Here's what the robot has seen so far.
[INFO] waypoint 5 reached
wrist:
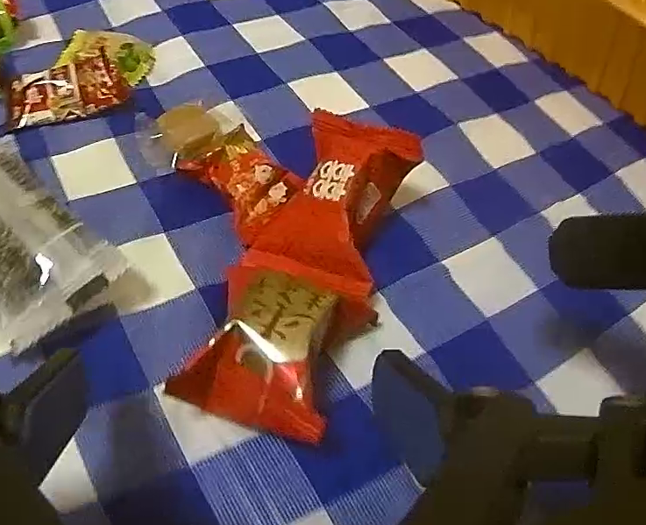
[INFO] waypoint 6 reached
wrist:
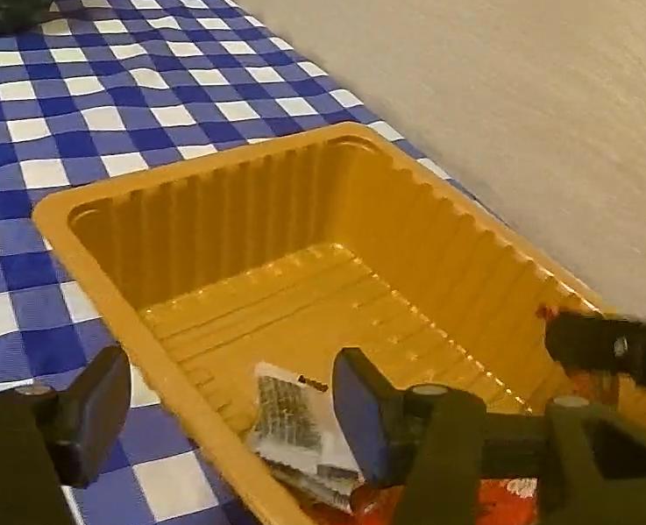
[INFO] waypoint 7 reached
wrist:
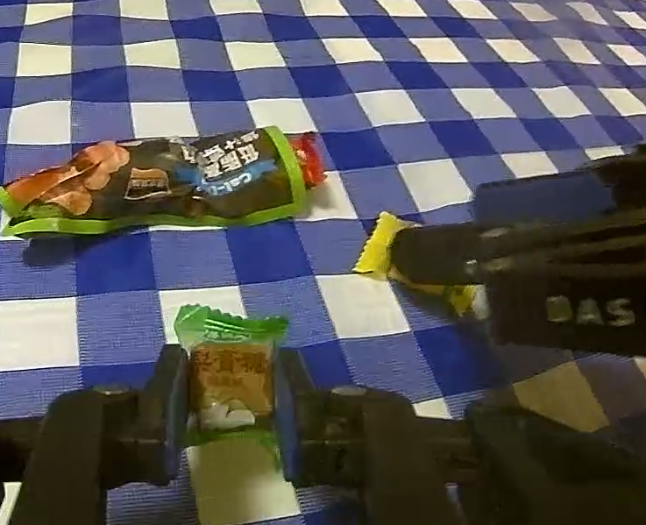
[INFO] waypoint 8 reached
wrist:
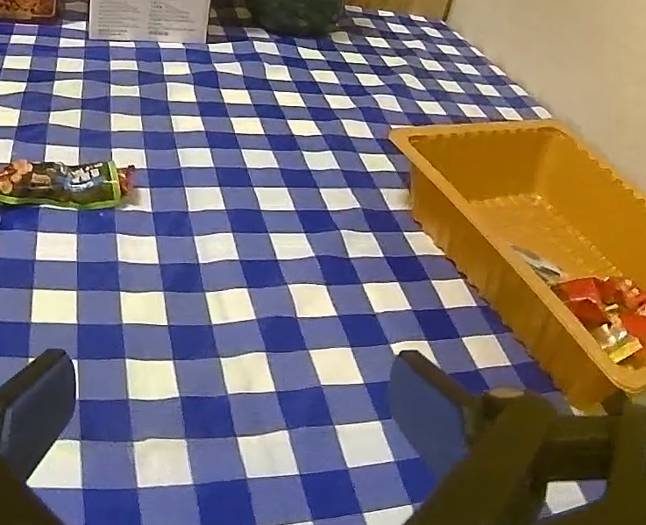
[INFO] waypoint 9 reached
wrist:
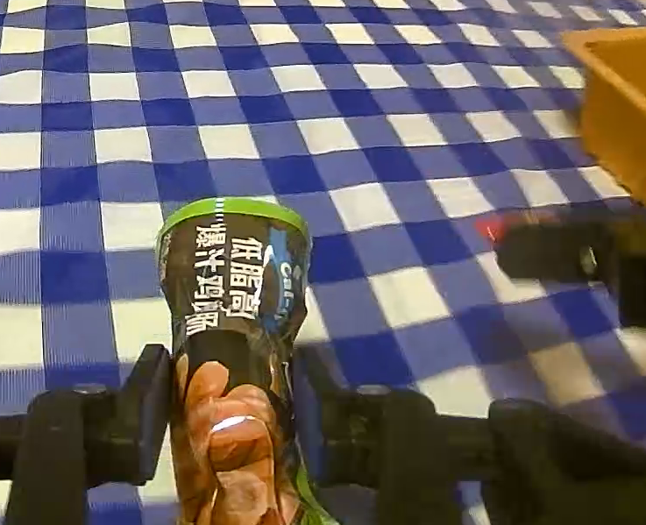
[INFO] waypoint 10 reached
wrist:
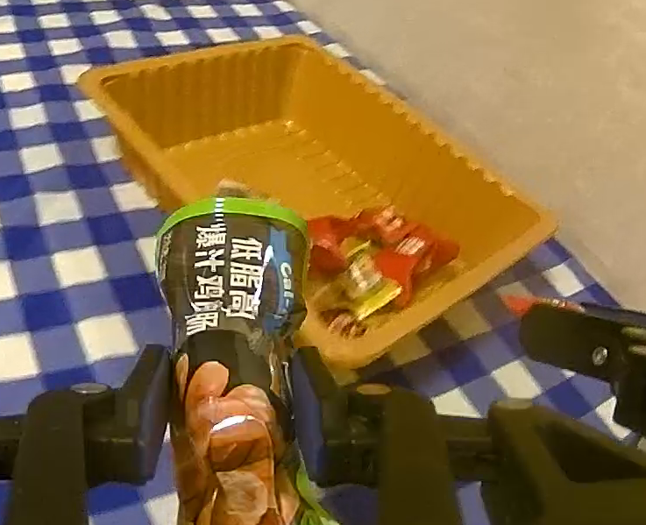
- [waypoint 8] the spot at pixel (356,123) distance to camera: 62 cm
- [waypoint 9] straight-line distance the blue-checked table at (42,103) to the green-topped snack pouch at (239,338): 23 cm
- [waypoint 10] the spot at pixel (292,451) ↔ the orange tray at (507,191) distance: 33 cm
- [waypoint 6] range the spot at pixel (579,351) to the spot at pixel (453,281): 15 cm
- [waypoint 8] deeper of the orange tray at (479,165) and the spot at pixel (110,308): the orange tray at (479,165)
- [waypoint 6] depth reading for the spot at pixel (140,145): 42 cm
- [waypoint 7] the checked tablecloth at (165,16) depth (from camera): 33 cm
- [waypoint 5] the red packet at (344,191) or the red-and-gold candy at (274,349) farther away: the red packet
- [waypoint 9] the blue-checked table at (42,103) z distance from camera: 31 cm
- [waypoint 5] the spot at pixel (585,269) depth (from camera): 16 cm
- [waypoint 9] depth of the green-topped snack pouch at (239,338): 15 cm
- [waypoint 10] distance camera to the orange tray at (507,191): 42 cm
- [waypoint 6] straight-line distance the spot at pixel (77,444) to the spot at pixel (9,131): 36 cm
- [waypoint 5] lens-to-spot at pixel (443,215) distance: 24 cm
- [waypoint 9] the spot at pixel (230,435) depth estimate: 13 cm
